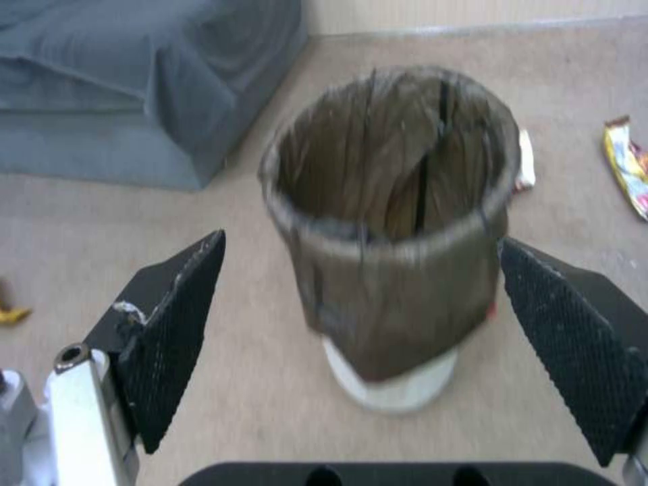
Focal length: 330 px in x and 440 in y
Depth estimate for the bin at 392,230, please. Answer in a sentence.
The estimated depth of the bin at 392,230 from the camera is 19.4 inches.
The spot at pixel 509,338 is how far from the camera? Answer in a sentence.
In camera coordinates, the spot at pixel 509,338 has a depth of 18.3 inches.
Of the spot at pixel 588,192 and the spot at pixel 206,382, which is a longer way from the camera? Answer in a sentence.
As for the spot at pixel 588,192 and the spot at pixel 206,382, the farther away is the spot at pixel 588,192.
